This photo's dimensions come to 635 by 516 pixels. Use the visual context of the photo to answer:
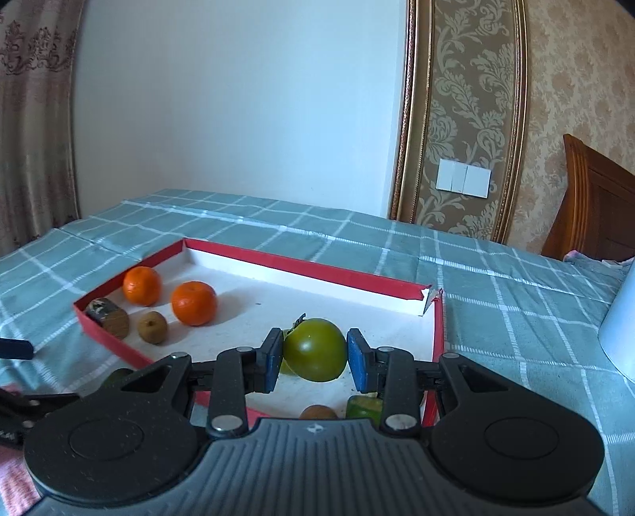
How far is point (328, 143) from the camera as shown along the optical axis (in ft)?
2.747

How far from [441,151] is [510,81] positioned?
35.1cm

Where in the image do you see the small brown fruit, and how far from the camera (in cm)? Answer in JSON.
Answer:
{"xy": [152, 327], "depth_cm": 22.3}

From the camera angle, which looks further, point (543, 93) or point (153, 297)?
point (543, 93)

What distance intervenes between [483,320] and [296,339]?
27.2 centimetres

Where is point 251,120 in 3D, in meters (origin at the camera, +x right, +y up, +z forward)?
(-0.192, 0.441, 0.823)

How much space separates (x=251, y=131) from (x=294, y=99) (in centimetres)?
16.6

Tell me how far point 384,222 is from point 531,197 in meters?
0.663

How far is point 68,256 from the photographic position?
36.4 centimetres

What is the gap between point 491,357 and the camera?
0.246m

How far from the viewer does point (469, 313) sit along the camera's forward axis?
318 millimetres

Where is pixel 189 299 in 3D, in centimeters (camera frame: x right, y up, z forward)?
(-11.4, -3.2, 25.2)

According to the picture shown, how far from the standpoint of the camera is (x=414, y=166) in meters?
0.758

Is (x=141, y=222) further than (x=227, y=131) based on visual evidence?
No

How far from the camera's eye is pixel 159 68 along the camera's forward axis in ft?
2.454

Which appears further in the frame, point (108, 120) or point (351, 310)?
point (108, 120)

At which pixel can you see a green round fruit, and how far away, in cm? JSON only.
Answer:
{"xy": [314, 349], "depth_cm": 12.8}

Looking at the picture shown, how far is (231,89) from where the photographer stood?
78.3 centimetres

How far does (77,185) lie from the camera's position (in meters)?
0.917

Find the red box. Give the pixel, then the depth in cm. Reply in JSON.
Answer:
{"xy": [317, 270], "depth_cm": 32.5}
